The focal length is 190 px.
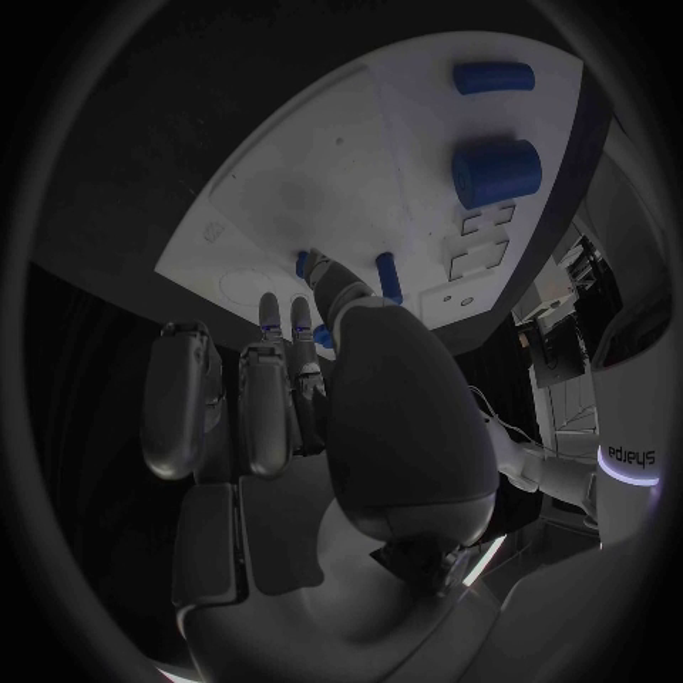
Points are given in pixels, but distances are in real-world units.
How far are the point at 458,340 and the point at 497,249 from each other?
0.41 metres

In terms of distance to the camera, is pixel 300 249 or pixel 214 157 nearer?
pixel 214 157

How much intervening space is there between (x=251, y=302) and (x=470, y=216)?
0.773 ft

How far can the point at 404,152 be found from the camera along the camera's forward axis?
3.74 inches

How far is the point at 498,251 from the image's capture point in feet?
0.48

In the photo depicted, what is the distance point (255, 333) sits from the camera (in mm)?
292

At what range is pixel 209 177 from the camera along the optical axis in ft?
0.31

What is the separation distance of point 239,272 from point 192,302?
0.09m

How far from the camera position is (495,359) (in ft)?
3.86

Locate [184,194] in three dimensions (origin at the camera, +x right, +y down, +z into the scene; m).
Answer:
(-0.109, -0.084, 0.095)

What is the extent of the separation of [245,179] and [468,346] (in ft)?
2.42

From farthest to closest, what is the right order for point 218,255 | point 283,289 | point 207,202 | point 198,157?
point 283,289 → point 218,255 → point 207,202 → point 198,157

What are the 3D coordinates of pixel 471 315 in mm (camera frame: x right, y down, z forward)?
(279, -43, 338)

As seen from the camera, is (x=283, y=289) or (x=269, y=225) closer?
(x=269, y=225)

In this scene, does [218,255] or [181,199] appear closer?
[181,199]

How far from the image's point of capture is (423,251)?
0.580 ft

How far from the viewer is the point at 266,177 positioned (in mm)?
88

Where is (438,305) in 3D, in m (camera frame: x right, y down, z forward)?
(0.158, -0.044, 0.271)

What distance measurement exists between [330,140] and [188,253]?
141 millimetres

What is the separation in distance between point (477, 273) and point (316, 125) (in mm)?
247

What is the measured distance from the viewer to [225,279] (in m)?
0.17

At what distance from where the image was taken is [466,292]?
0.24 m

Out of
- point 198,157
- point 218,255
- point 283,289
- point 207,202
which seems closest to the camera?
point 198,157
